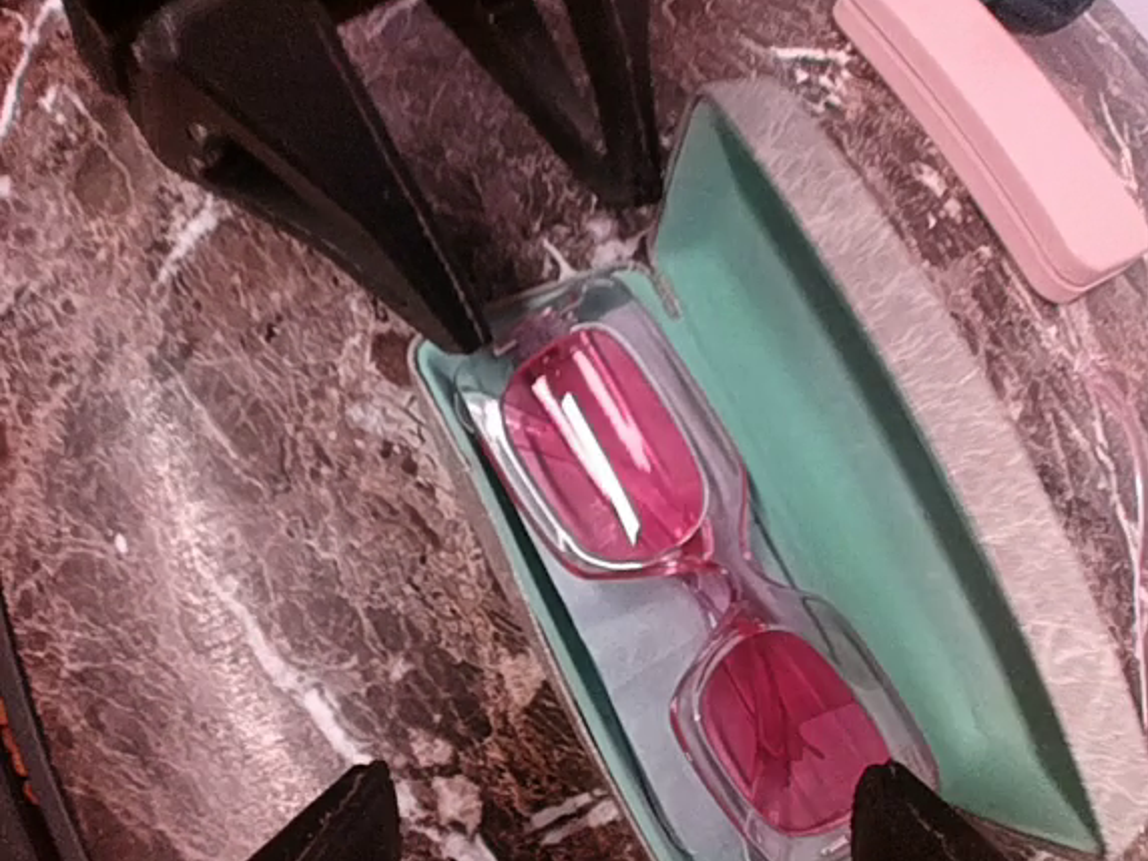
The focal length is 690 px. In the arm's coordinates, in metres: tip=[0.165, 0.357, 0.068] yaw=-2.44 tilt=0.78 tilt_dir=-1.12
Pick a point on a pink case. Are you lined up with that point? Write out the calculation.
Pink case: at (1050, 193)
Spot straight below the gripper: (567, 757)
Offset right in the picture ≈ 0.166 m
Offset up in the picture ≈ 0.174 m
Picture right, in the arm's axes = (cos(yaw), sin(yaw)) = (cos(-2.44), sin(-2.44)) = (-0.764, -0.645)
Picture up, in the arm's axes = (-sin(yaw), cos(yaw)) = (0.645, -0.764)
Move = offset right × picture right + offset up × picture up = 0.166 × (-0.764, -0.645) + 0.174 × (0.645, -0.764) = (-0.015, -0.240) m
New position = tip + move = (0.165, 0.357) + (-0.015, -0.240) = (0.150, 0.117) m
Length of the move = √((-0.015)² + (-0.240)²) = 0.240 m
Lined up (within 0.02 m)? 0.240 ≥ 0.02, so no
